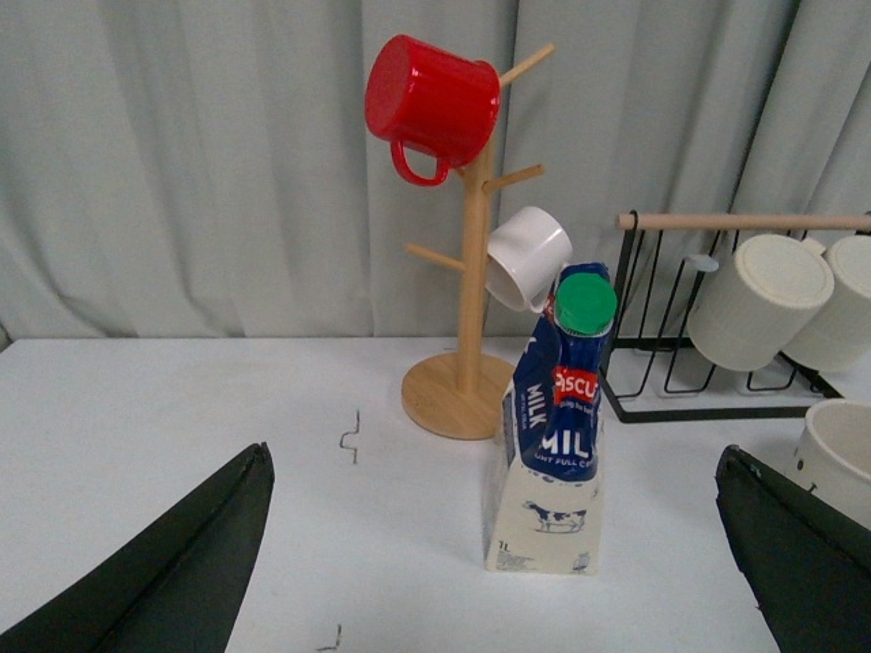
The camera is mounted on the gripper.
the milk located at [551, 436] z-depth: 28.3 cm
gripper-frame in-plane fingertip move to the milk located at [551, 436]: 5.2 cm to the right, then 11.8 cm down
